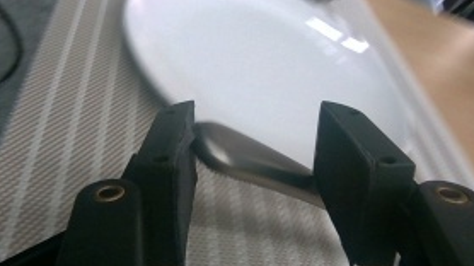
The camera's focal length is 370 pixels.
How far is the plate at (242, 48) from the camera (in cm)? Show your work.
Actual size ~ 19.8 cm
Edges: (125, 5), (408, 125)
Apparent size = sqrt((408 - 125)**2 + (125 - 5)**2) = 307 px
Depth = focal length * actual size / apparent size = 370 * 19.8 / 307 = 23.9 cm
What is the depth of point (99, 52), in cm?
20.7
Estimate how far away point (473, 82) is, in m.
0.40
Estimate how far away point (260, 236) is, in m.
0.17
